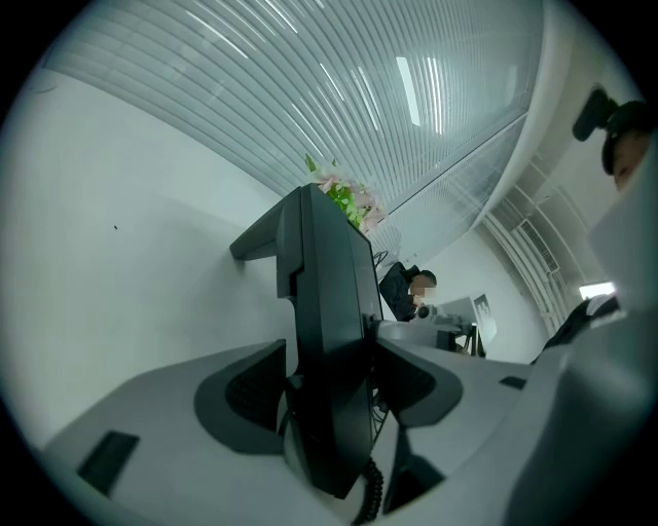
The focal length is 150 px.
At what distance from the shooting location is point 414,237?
3.613 ft

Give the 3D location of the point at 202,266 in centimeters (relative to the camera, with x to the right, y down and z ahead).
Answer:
(-11.3, 0.3, 11.6)

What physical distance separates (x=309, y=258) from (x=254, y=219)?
0.186 metres

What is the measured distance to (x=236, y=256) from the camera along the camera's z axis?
0.150 meters

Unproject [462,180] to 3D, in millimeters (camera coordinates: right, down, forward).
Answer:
(799, -497, 691)

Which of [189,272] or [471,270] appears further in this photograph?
[471,270]

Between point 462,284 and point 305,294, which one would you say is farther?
point 462,284

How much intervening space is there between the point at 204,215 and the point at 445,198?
3.770 feet

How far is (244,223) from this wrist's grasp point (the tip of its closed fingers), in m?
0.186

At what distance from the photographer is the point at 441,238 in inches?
61.20

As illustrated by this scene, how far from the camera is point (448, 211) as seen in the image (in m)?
0.988

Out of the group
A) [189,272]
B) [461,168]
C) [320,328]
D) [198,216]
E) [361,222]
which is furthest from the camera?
[461,168]

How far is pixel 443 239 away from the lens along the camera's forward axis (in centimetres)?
163.9

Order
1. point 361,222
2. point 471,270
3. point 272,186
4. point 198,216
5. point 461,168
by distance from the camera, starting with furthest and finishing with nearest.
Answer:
point 471,270, point 461,168, point 272,186, point 361,222, point 198,216

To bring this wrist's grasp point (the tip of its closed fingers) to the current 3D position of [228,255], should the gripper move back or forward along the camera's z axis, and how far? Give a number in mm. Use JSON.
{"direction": "forward", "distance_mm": 39}

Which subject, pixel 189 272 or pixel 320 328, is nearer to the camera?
pixel 320 328

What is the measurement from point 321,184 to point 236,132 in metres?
0.211

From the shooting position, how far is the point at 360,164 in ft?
1.401

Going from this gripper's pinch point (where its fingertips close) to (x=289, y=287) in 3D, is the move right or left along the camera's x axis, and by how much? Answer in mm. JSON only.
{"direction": "left", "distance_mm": 30}

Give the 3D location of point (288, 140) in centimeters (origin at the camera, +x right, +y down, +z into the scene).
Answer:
(-9.0, -27.8, 29.1)

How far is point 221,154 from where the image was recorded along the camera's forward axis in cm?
24.7

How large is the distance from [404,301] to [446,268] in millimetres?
1609

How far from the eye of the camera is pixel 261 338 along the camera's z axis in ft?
0.429

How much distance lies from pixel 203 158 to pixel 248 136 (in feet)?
0.394

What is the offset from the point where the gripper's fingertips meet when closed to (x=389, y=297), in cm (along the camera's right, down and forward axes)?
(49.1, 22.8, 110.0)

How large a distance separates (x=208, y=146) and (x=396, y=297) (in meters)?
1.365

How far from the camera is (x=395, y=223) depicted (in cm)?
77.3
